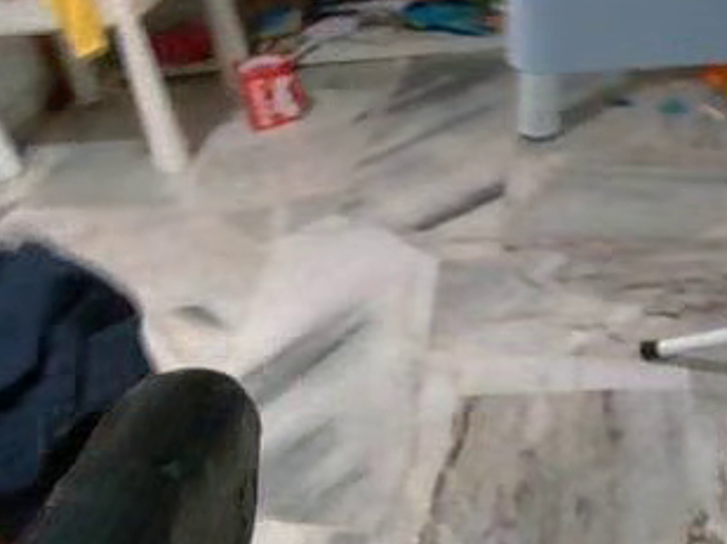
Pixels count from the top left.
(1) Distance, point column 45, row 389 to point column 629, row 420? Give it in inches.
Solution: 37.1 in
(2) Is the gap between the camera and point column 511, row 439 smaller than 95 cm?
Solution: no
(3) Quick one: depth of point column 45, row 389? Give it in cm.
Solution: 44.0 cm
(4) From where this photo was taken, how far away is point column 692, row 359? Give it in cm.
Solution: 130.9 cm
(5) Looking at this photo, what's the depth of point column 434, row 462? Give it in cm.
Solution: 123.2 cm
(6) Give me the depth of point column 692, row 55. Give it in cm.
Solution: 43.0 cm
